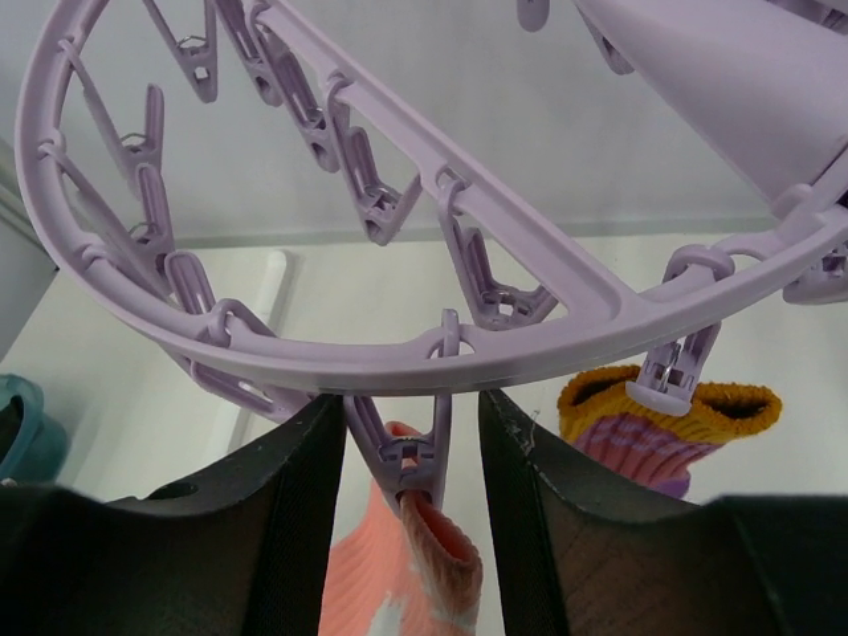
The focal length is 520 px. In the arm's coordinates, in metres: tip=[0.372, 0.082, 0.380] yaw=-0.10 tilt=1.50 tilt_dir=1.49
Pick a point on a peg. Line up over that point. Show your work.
Peg: at (414, 464)
Going straight down, the gripper lands at: (518, 592)
Error right in the picture ~ -0.002 m
Error up in the picture ~ -0.017 m, ignoring height (the point only appears above the landing spot because of the viewpoint)
Picture right, in the arm's axes = (cos(yaw), sin(yaw)) = (cos(-0.10), sin(-0.10)) = (0.995, -0.100)
Picture up, in the arm's axes = (-sin(yaw), cos(yaw)) = (0.100, 0.995)
Move = error right * picture right + error up * picture up = -0.002 * (0.995, -0.100) + (-0.017) * (0.100, 0.995) = (-0.004, -0.017) m
Goal = tip + move = (0.372, 0.082) + (-0.004, -0.017) = (0.368, 0.065) m
Distance to move = sqrt((-0.004)**2 + (-0.017)**2) = 0.017 m
Lined up before moving (within 0.02 m)? 0.017 < 0.02, so yes
